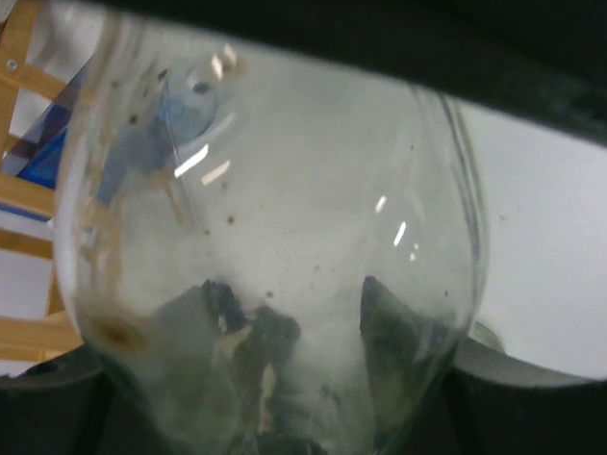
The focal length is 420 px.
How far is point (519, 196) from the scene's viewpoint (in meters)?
0.287

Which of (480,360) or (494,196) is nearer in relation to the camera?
(480,360)

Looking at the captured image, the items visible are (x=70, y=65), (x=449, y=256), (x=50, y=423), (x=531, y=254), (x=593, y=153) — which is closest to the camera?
(x=50, y=423)

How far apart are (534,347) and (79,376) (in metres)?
0.359

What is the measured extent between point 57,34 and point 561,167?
17.96 inches

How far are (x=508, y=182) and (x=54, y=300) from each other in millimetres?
417

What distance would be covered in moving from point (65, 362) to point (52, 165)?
359mm

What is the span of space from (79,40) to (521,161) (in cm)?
40.2

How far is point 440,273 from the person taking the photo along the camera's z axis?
0.334m

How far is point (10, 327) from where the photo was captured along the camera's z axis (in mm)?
281

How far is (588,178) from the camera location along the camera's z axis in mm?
265

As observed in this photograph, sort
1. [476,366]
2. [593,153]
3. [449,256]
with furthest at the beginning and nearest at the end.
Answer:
1. [449,256]
2. [593,153]
3. [476,366]

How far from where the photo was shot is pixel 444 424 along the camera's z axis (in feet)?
0.226

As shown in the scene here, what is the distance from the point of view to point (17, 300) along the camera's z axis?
0.545 m

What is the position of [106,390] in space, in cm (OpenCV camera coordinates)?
(-3.0, 2.5, 6.2)

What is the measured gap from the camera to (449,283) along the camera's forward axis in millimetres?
336

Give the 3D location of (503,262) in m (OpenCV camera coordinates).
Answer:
(0.149, 0.026, 0.314)

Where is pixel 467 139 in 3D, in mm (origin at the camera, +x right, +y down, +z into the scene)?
(111, -59, 285)

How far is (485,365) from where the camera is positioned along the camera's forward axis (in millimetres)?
73

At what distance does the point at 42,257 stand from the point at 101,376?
1.410 ft

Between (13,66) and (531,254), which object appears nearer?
(531,254)

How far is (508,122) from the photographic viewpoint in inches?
10.60

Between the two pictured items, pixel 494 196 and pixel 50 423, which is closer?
pixel 50 423
